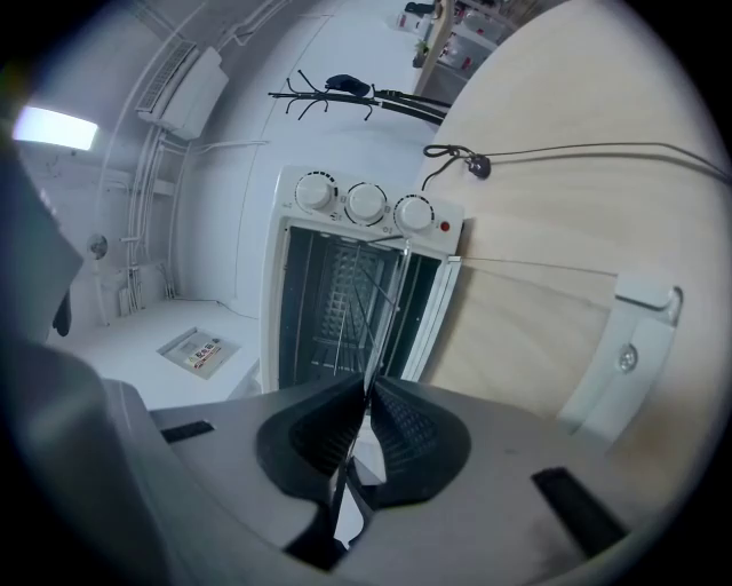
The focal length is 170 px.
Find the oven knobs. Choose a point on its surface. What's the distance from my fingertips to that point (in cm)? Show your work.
Where the fingertips would meet: at (355, 369), depth ≈ 10.7 cm
Oven knobs: at (367, 204), depth ≈ 18.2 cm
Forward = object depth − fingertip depth = 18.2 − 10.7 = 7.5 cm
Right of the fingertips ≈ 0.8 cm
Down from the fingertips ≈ -14.8 cm
Straight-line distance = √(forward² + right² + down²) = √(7.5² + 0.8² + (-14.8)²) = 16.6 cm
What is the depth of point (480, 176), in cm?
19.6
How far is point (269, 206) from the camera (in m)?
1.407
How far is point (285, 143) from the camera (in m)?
1.259
